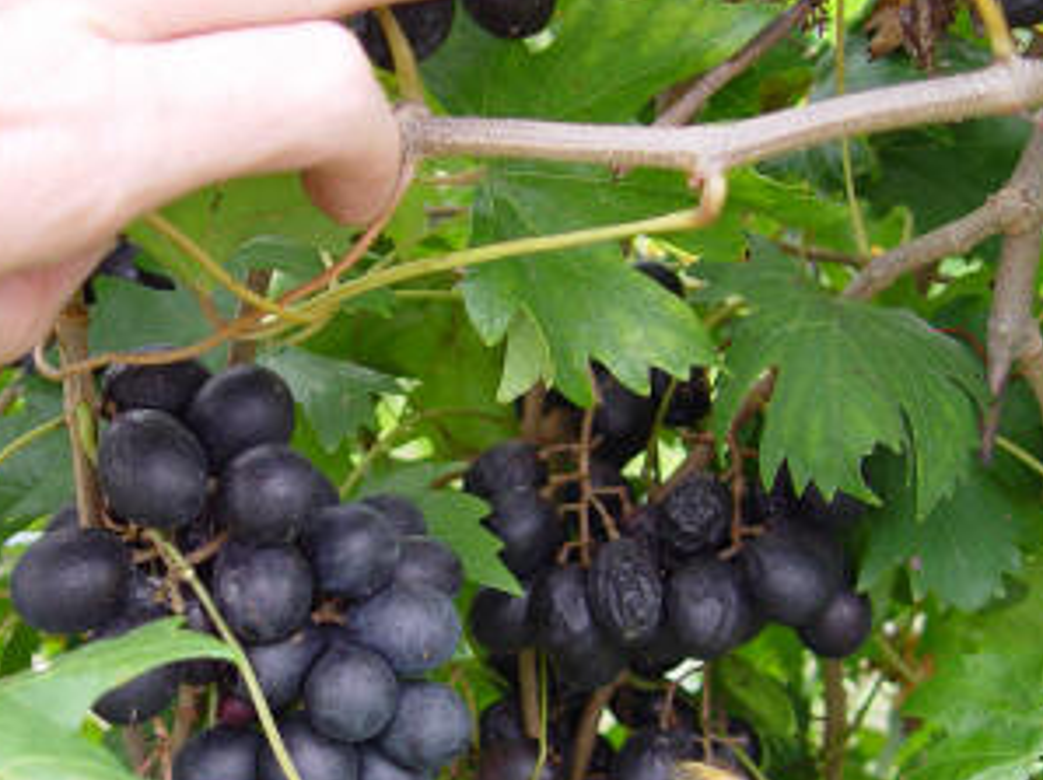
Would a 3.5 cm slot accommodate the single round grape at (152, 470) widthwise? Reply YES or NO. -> YES
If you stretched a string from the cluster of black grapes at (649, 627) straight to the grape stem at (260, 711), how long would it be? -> Approximately 101 mm
